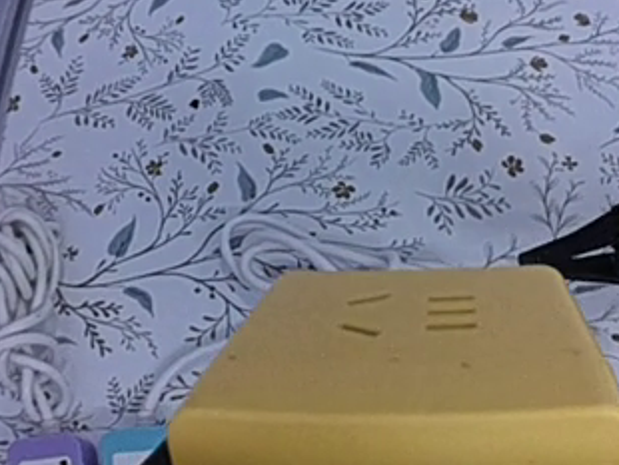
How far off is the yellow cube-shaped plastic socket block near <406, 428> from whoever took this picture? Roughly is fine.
8 cm
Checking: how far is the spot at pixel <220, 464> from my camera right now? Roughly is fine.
8 cm
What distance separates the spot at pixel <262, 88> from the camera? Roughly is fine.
52 cm
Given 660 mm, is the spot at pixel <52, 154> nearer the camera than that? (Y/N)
Y
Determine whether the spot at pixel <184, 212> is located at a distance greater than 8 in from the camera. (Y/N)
Y
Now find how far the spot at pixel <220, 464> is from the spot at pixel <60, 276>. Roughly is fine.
41 cm
